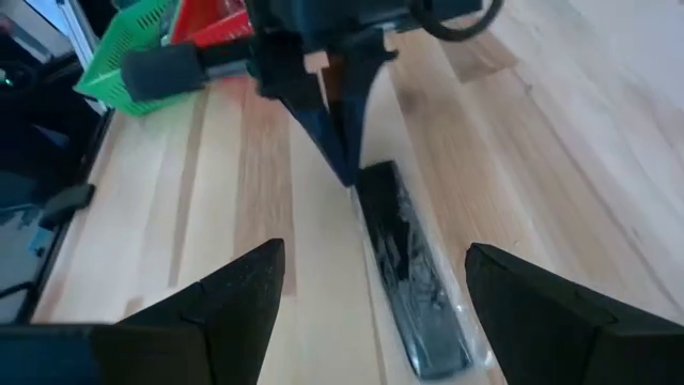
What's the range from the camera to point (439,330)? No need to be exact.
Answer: ~161 mm
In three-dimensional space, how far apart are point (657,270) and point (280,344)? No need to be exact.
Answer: ~178 mm
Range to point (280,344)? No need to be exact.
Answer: ~187 mm
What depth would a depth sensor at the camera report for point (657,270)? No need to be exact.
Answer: ~144 mm
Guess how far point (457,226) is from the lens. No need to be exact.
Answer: ~186 mm
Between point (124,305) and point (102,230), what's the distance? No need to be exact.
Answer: ~92 mm
